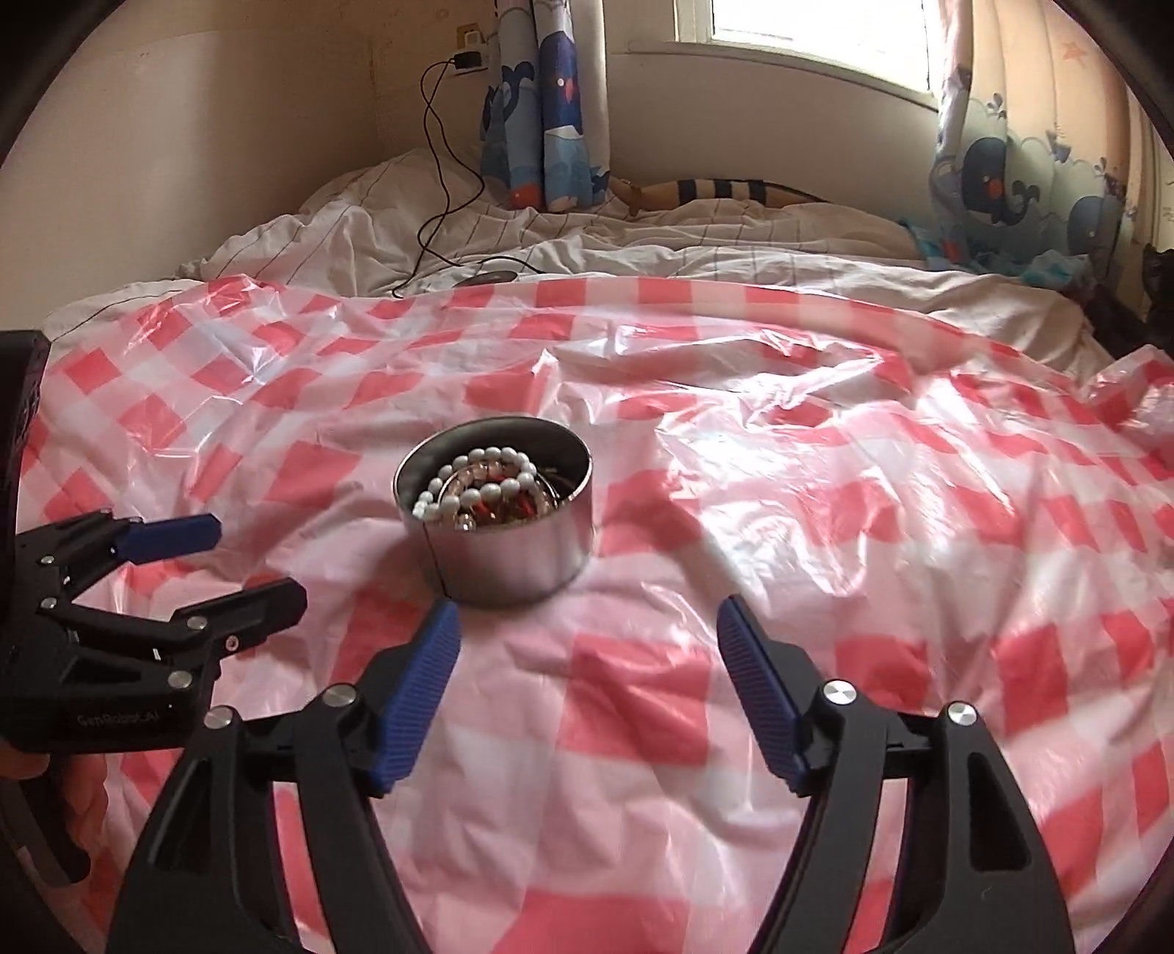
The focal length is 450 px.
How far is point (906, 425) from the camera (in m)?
0.301
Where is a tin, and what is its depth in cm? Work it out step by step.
Pixel: (514, 566)
Endpoints: (407, 527), (591, 497)
Size in pixels = √((591 − 407)² + (527 − 497)²) = 186 px
Real size ≈ 8.5 cm
Depth = focal length × real size ÷ size in pixels = 450 × 8.5 ÷ 186 = 20.6 cm
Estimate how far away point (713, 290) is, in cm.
43.3
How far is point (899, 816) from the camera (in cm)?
10.5
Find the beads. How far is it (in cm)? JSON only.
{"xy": [485, 485], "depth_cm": 21.0}
